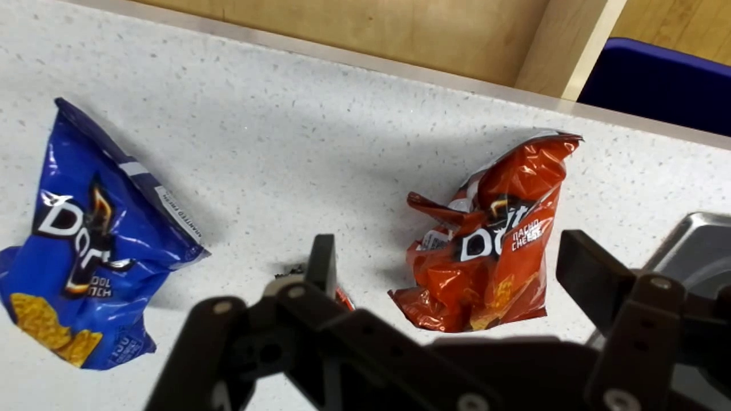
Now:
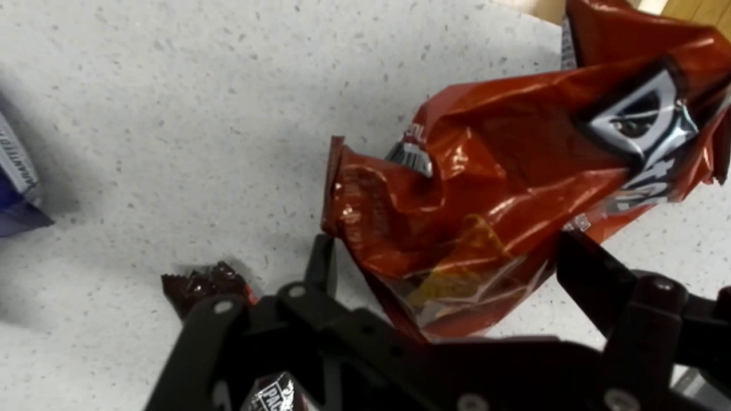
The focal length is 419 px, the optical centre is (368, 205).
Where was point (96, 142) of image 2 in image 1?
[223, 198]
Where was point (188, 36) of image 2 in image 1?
[279, 132]
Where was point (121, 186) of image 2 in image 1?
[240, 222]
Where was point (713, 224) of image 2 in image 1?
[628, 210]
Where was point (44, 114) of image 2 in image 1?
[188, 185]
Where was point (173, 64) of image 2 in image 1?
[270, 149]
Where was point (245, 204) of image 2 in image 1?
[321, 226]
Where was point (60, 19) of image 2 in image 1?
[196, 130]
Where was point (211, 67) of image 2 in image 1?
[294, 149]
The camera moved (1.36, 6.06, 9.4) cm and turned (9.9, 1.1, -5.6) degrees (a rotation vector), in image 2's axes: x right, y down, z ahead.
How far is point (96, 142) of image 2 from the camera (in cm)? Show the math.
Match in image 1: (223, 198)
Lens distortion: small
Corrected for the turn = (223, 198) rotated by (-9.9, -1.1, 5.6) degrees = (210, 256)
Parallax in x = 210 − 96 = 114 px
Pixels from centre = 210 − 368 = -158 px
Depth = (focal length × move right − pixels from centre × move ahead) ÷ parallax = (419 × 1.36 − (-158) × 9.4) ÷ 114 = (569.84 − (-1485.2)) ÷ 114 = 2055.04 ÷ 114 = 18.0 cm
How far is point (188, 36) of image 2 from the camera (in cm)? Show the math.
Match in image 1: (279, 132)
Lens distortion: small
Corrected for the turn = (279, 132) rotated by (-9.9, -1.1, 5.6) degrees = (276, 196)
Parallax in y = 196 − 36 = 160 px
Pixels from centre = 196 − 205 = -9 px
Depth = (focal length × move down − pixels from centre × move ahead) ÷ parallax = (419 × 6.06 − (-9) × 9.4) ÷ 160 = (2539.14 − (-84.6)) ÷ 160 = 2623.74 ÷ 160 = 16.4 cm
